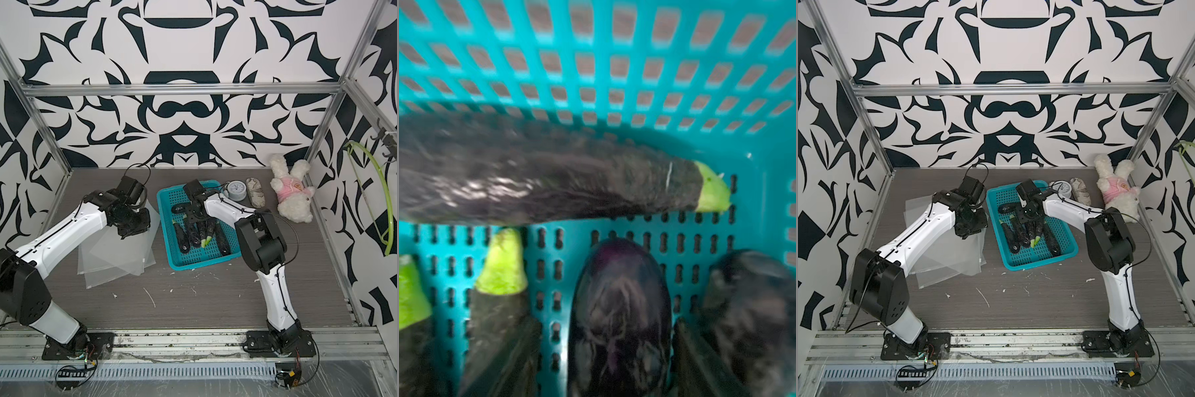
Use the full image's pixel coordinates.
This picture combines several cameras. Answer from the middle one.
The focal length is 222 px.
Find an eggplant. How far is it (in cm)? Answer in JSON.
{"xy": [619, 319], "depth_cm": 7.6}
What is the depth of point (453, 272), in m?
0.12
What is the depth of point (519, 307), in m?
0.10
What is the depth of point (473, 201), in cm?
7.6
